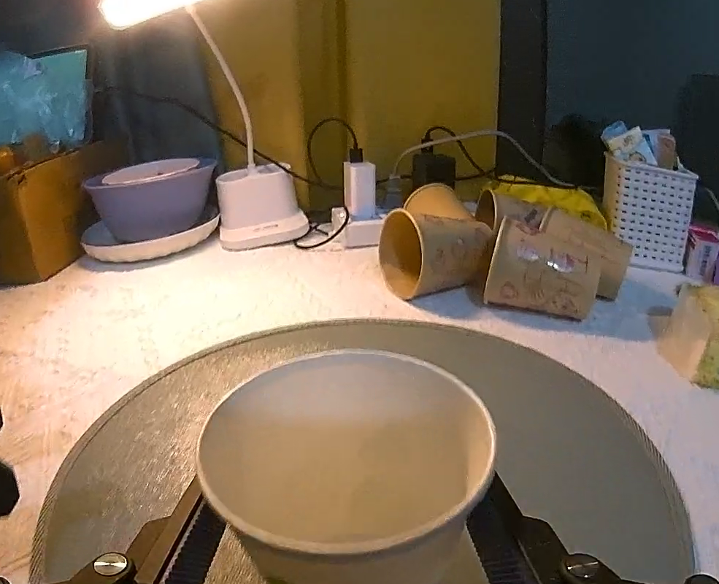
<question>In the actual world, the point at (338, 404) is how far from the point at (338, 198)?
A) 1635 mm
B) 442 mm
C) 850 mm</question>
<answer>B</answer>
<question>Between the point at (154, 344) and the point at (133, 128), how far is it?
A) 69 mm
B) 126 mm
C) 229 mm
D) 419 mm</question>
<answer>D</answer>
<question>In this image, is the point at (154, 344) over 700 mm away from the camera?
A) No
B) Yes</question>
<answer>A</answer>
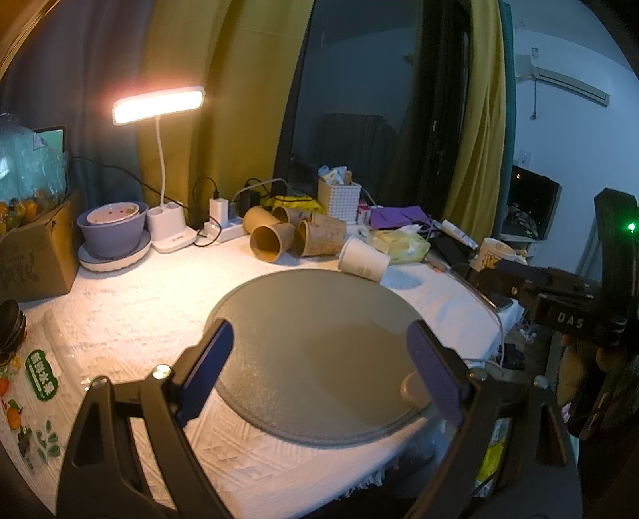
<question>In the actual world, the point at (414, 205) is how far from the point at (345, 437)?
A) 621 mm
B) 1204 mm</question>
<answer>B</answer>
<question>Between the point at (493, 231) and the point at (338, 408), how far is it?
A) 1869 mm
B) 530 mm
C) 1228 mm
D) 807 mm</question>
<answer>C</answer>
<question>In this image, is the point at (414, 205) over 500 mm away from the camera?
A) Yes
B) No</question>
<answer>A</answer>
